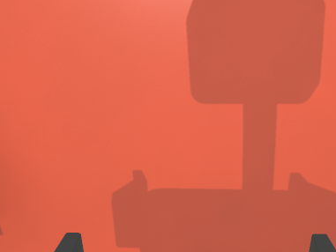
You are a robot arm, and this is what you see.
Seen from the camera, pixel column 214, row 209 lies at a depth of twenty centimetres.
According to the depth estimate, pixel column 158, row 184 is nineteen centimetres from the camera.
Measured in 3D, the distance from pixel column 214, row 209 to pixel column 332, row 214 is six centimetres.
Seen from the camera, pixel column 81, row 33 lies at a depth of seventeen centimetres.
